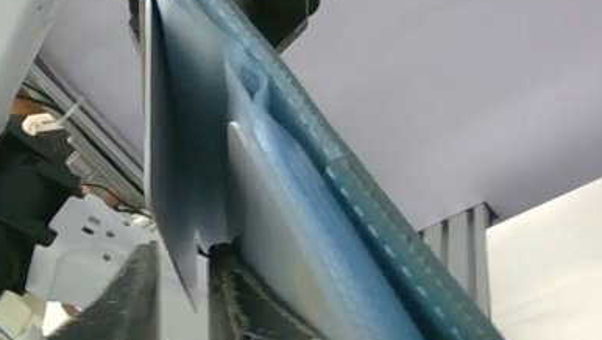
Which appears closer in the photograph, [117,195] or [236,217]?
[236,217]

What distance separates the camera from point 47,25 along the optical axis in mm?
335

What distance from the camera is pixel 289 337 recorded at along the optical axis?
0.091 metres

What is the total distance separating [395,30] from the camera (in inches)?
25.55

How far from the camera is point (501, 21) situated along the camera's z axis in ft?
2.062

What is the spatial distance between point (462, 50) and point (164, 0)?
0.568 meters

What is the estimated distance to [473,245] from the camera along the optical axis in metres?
0.688

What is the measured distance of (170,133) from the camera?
0.127m

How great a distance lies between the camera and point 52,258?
396 mm

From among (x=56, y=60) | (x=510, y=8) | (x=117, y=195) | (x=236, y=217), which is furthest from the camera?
(x=117, y=195)

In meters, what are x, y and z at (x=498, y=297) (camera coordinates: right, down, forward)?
(0.166, 0.110, 0.615)

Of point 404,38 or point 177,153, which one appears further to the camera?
point 404,38

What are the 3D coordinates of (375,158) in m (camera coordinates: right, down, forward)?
(0.074, -0.012, 0.732)

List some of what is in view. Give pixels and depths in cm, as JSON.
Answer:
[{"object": "thin card", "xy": [180, 145], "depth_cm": 13.0}, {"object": "lighter blue pocket rows", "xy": [311, 223], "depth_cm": 10.2}]

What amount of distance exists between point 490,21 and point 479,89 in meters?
0.068

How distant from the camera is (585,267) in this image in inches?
22.73

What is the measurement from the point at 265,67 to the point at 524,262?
56.3 cm

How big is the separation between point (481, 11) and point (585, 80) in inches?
4.43
